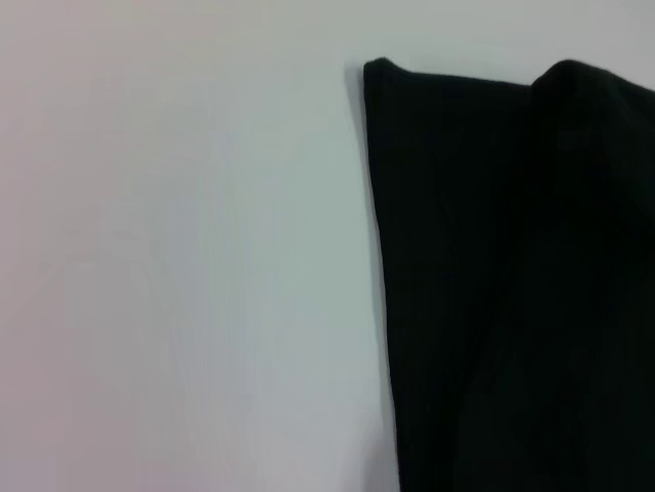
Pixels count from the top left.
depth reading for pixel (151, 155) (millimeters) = 240
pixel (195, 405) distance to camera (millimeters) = 204
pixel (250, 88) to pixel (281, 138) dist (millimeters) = 28
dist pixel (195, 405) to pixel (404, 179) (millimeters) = 128
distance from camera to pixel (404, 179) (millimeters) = 268
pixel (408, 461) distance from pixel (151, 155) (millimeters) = 148
